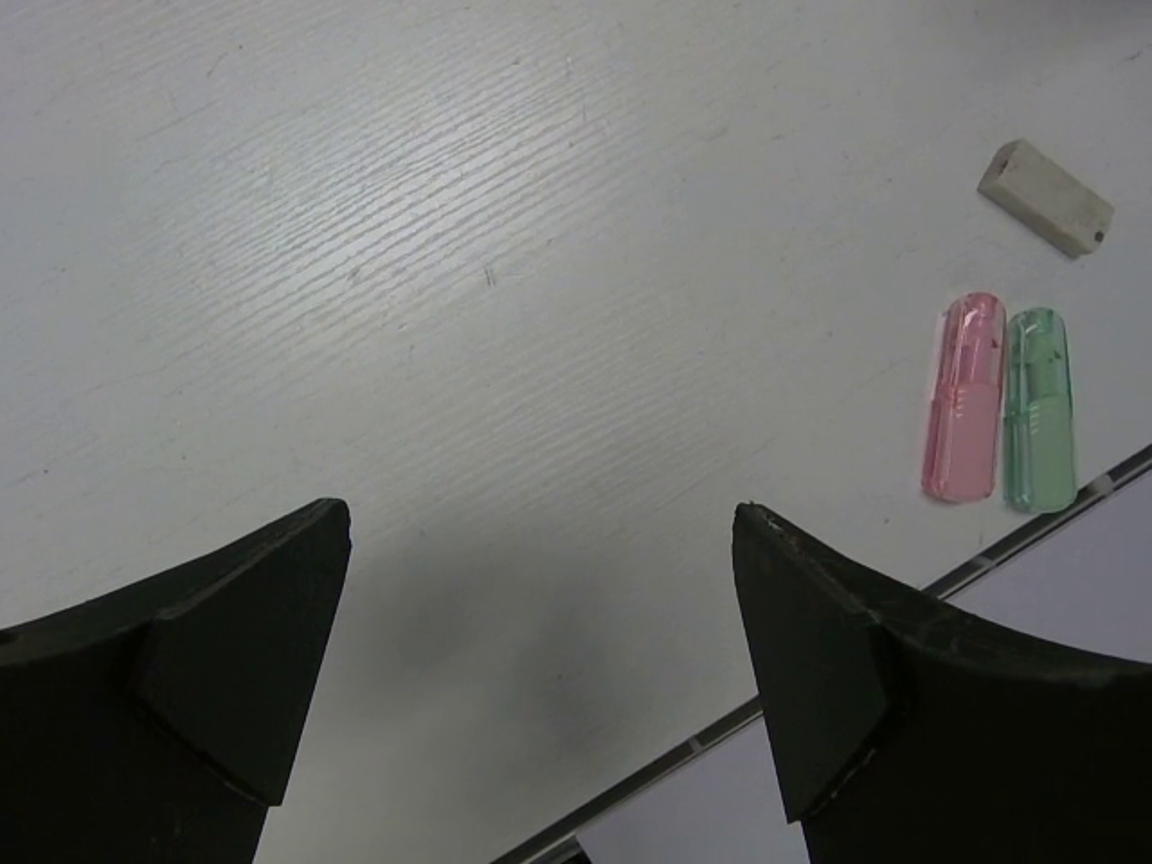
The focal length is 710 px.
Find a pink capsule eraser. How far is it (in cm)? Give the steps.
Position in the image: (969, 378)
Endpoints: (956, 501), (974, 293)
Apparent size = √((974 - 956)² + (501 - 293)²) = 209 px
Physical size ≈ 8.5 cm
Depth = focal length × physical size / apparent size = 710 × 8.5 / 209 = 28.9 cm
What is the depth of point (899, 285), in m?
0.286
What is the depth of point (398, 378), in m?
0.260
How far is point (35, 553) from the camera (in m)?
0.246
